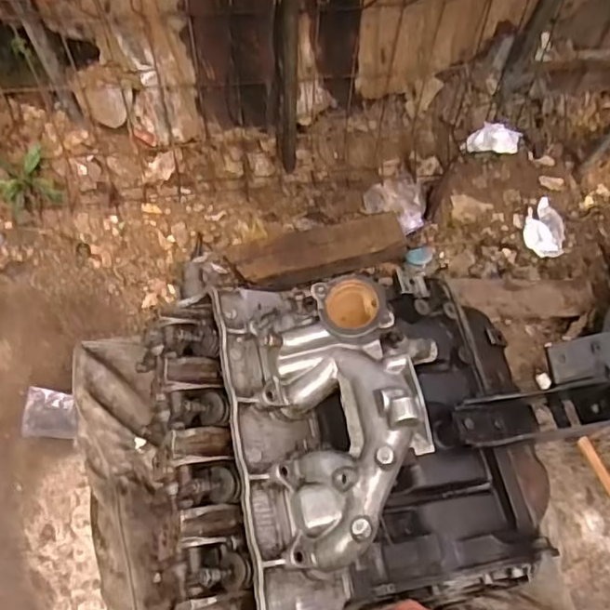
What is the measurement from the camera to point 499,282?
1.589 metres

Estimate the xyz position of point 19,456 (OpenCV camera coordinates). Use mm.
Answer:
(-614, 324, 1332)

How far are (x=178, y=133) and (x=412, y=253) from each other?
2.162 feet

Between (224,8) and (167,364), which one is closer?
(167,364)

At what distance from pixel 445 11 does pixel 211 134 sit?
0.603 metres

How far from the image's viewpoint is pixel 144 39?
1264 mm

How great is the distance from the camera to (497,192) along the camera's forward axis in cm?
168.5

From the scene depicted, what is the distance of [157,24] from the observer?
1.245m

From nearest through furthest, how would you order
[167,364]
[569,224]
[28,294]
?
[167,364] → [28,294] → [569,224]

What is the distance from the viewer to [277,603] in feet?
1.675

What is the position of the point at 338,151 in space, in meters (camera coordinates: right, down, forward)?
(0.086, -0.399, 1.610)

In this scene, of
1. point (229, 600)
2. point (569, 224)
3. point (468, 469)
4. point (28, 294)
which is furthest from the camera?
point (569, 224)

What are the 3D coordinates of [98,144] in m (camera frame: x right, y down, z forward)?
(-0.504, -0.391, 1.512)

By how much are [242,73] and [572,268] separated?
0.985 metres

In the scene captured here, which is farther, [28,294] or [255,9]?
[28,294]

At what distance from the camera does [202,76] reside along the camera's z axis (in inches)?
53.52

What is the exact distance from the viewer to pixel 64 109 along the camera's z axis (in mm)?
1469

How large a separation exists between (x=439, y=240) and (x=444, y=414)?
101.5 cm

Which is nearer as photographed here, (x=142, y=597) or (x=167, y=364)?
(x=167, y=364)

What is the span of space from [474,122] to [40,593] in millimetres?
1468

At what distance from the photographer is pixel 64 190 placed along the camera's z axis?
1521 millimetres

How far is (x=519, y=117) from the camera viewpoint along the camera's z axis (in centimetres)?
164.0

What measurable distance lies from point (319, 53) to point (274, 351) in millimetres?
956
